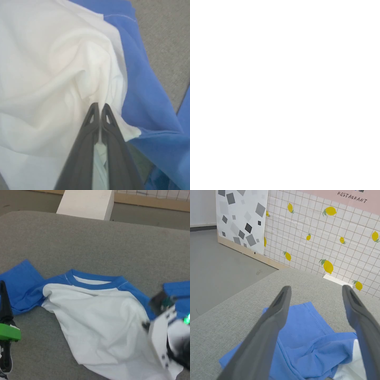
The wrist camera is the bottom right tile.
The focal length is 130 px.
Query: What's the distance to the lemon-print grid at pixel (354, 242) from the camera position? Give it in metres.
Result: 0.745 meters.
Query: What's the z-distance of the spot at pixel (280, 198) from the camera? Give it in metres.
Result: 0.882 meters.
Query: Can you tell if the spot at pixel (345, 197) is closer to the camera than the spot at pixel (236, 311)?
Result: No.
Query: Give me the depth of the spot at pixel (340, 335). Give it in metres.
Result: 0.224 meters.
Query: Range to the spot at pixel (297, 370)? Give it in metres.
Result: 0.179 meters.
Query: What's the depth of the spot at pixel (207, 326) in this frame? Give it in metres.
Result: 0.251 meters.
Query: How distant is the lemon-print grid at pixel (354, 242) from the spot at pixel (345, 197)? Give it in metres.
Result: 0.264 meters.
Query: So how far away from us is the spot at pixel (211, 206) in this picture? Give it in metres.
Result: 1.576 meters.
